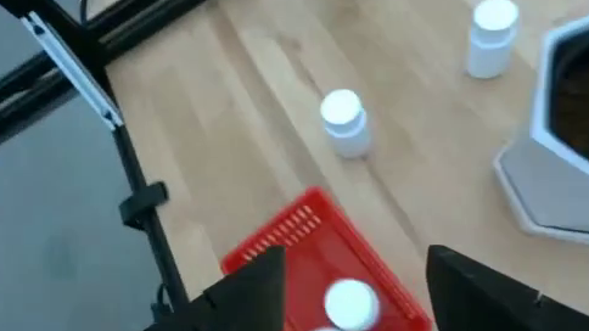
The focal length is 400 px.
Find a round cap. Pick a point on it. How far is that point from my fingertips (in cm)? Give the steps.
Where the fingertips would meet: pixel (353, 259), depth: about 10.9 cm
Round cap: pixel (352, 302), depth: about 29.2 cm
Forward = object depth - fingertip depth = 29.2 - 10.9 = 18.3 cm
Right of the fingertips: about 1.7 cm
Down from the fingertips: about 6.3 cm
Straight-line distance = sqrt(forward^2 + right^2 + down^2) = sqrt(18.3^2 + 1.7^2 + 6.3^2) = 19.4 cm
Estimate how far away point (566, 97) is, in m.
0.24
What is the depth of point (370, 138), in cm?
40.1
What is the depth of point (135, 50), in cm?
54.2
